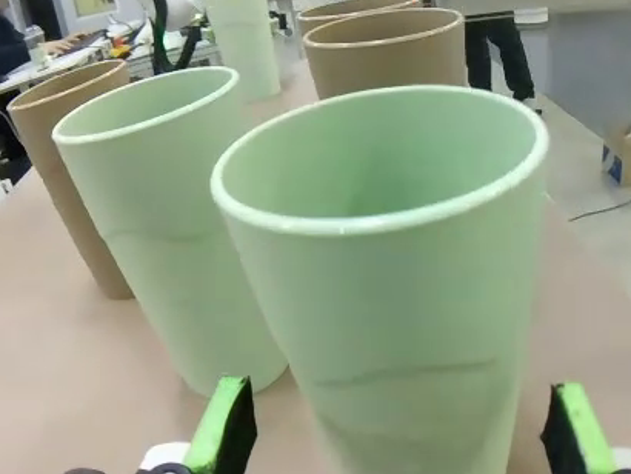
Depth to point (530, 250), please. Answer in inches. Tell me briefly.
About 5.1 in.
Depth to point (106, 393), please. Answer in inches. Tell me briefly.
About 12.4 in.
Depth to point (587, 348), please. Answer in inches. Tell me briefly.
About 10.4 in.
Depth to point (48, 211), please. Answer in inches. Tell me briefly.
About 22.9 in.
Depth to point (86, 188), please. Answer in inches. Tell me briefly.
About 8.8 in.
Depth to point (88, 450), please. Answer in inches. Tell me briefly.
About 10.9 in.
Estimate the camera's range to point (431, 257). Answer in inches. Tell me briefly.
About 4.5 in from the camera.
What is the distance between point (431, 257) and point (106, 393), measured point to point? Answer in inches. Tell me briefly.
I'd say 10.6 in.
